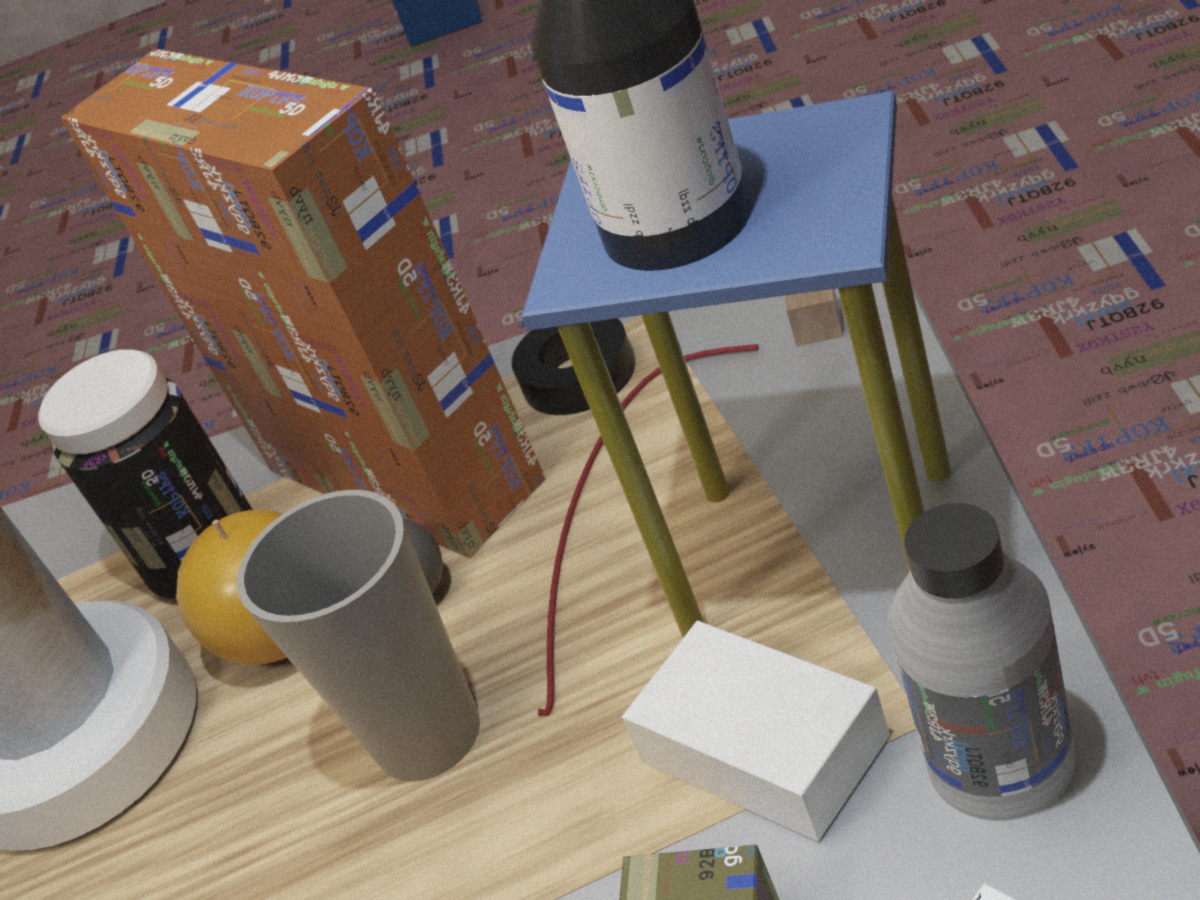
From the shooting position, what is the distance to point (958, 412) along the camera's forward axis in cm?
72.9

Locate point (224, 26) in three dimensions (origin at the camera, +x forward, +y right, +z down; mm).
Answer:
(3148, -741, -835)

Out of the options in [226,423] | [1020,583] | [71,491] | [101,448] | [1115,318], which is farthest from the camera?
[226,423]

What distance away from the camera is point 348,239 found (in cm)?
64.9

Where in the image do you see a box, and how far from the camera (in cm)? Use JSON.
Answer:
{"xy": [312, 284], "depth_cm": 65.9}

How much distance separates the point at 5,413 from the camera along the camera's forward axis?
231.8 centimetres

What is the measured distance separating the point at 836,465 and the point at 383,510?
220mm

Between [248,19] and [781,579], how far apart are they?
8.937 feet

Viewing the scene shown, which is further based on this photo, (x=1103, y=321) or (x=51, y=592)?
(x=1103, y=321)

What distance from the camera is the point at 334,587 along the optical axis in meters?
0.65

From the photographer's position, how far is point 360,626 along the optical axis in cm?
59.1

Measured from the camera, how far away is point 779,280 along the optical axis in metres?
0.53

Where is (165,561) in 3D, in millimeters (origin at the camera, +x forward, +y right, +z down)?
(768, -209, 54)

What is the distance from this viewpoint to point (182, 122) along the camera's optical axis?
66.8cm

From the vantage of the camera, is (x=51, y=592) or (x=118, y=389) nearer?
(x=51, y=592)

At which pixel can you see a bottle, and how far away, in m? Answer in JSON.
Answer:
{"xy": [981, 668], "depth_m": 0.515}

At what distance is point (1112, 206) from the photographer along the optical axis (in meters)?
1.91

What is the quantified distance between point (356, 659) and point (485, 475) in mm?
164

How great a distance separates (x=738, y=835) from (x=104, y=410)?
0.34 metres
